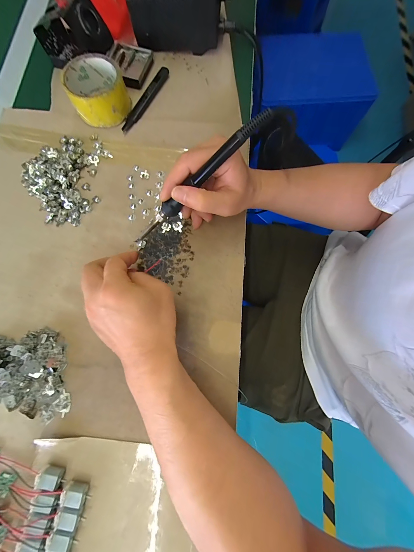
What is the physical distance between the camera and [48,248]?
307 millimetres

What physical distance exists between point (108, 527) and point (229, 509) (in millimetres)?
161

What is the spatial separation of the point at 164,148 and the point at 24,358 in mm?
350

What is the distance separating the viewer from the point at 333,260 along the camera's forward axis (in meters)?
0.392

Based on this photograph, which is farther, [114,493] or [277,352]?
[277,352]

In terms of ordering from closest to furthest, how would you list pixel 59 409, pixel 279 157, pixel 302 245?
pixel 59 409, pixel 302 245, pixel 279 157

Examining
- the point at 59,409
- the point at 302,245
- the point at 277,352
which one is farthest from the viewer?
the point at 302,245

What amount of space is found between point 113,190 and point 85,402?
0.293 metres

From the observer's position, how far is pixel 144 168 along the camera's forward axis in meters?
0.339

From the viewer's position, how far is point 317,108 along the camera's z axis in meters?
1.008

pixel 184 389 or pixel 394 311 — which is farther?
pixel 394 311

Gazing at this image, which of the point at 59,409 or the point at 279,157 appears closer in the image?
the point at 59,409

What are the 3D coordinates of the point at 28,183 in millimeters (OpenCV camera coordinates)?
(-268, -139, 327)

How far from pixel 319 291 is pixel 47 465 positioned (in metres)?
0.435

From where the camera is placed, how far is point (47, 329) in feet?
0.922

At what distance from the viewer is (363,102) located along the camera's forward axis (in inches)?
39.03

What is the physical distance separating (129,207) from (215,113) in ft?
0.705

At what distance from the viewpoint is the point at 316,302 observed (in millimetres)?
364

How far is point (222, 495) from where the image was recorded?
0.186 meters

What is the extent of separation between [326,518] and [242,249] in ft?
3.935

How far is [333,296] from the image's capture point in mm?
349

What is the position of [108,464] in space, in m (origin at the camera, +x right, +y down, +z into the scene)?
(-0.115, 0.221, 0.255)

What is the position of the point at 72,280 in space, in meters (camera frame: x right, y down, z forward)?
(-0.184, 0.006, 0.298)
